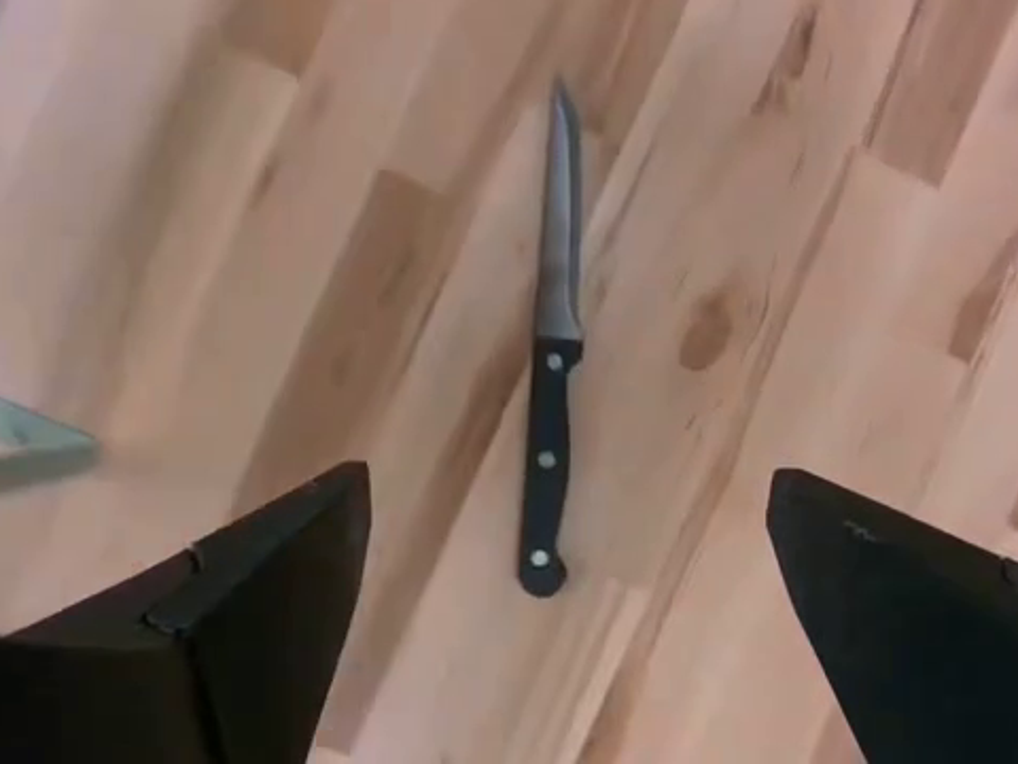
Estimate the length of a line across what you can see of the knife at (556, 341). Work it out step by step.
True span ≈ 20.5 cm
Edge pixels: (540, 597), (572, 99)
Span in the image = sqrt((572 - 540)^2 + (597 - 99)^2) = 499 px
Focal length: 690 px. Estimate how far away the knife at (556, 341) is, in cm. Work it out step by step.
Distance = focal length * true span / span in the image = 690 * 20.5 / 499 = 28.3 cm
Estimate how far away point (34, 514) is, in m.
0.277
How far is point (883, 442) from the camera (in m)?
0.294
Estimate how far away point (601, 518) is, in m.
0.288
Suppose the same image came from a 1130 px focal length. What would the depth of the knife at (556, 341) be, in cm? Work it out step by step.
Distance = focal length * true span / span in the image = 1130 * 20.5 / 499 = 46.4 cm
